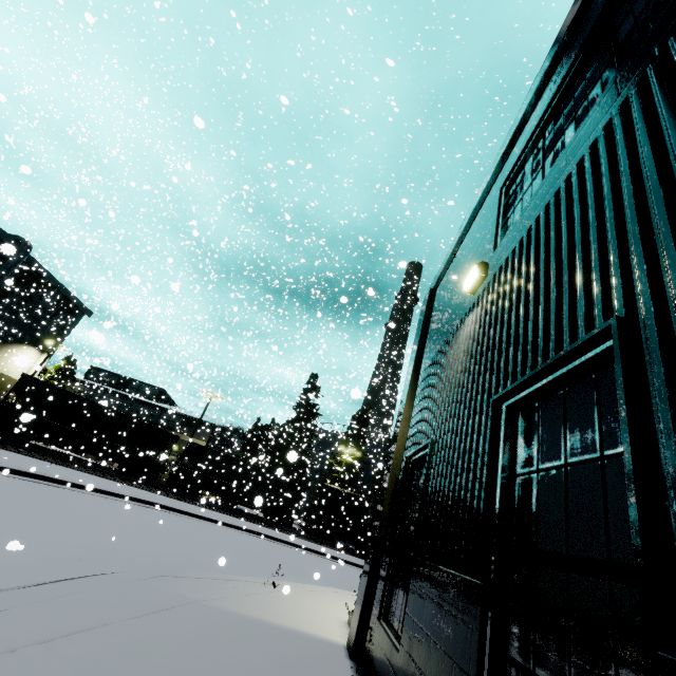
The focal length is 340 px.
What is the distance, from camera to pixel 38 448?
22531 millimetres

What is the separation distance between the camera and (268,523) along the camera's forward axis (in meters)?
28.4

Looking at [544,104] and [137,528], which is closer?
[544,104]

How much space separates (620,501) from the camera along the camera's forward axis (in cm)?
181

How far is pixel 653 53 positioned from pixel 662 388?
2.58 metres

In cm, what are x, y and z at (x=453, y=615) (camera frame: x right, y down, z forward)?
(100, 239, 291)

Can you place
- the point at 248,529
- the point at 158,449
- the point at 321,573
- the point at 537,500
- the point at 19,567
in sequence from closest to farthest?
the point at 537,500
the point at 19,567
the point at 321,573
the point at 248,529
the point at 158,449

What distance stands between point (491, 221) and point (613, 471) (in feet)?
15.0

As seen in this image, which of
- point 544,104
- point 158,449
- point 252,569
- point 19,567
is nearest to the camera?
point 544,104

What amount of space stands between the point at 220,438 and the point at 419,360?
4180 cm

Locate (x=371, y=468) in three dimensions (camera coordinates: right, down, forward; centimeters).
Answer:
(454, 1781, 4616)

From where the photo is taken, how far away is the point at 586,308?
234 centimetres

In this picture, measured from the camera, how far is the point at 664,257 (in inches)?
71.1

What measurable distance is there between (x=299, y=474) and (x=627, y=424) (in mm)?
45851

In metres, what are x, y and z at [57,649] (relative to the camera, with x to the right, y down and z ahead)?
(-2.61, 2.90, 3.15)

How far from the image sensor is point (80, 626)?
3619 millimetres

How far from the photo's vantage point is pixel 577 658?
5.86 feet

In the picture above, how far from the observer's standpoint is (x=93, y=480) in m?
17.8

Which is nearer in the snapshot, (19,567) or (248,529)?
(19,567)

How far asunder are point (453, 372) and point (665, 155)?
3481 millimetres

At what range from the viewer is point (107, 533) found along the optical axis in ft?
30.0

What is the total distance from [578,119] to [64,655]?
24.5 ft
